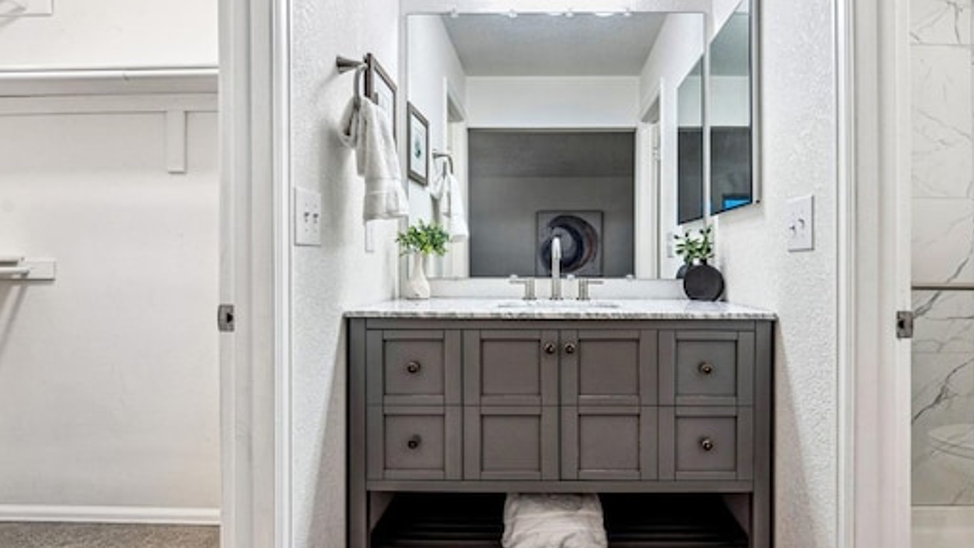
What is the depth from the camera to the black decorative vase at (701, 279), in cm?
217.6
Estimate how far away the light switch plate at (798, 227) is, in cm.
151.0
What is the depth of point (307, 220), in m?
1.449
